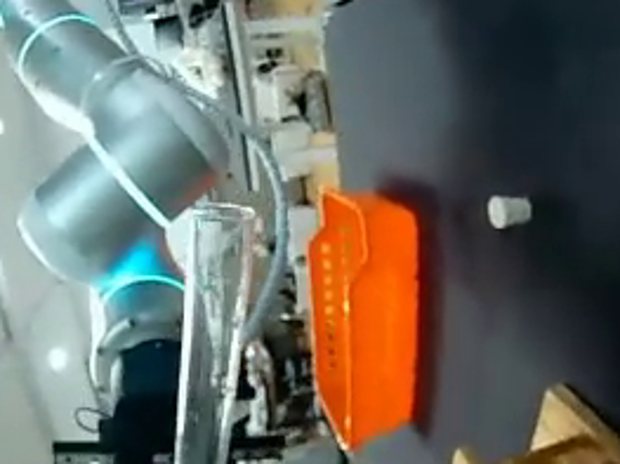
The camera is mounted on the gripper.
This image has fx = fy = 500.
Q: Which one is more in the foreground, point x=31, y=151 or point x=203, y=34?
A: point x=203, y=34
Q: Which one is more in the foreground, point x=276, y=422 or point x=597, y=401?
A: point x=597, y=401
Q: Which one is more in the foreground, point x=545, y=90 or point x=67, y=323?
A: point x=545, y=90
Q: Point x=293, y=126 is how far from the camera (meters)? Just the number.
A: 2.99
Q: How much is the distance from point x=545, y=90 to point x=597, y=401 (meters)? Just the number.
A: 0.20
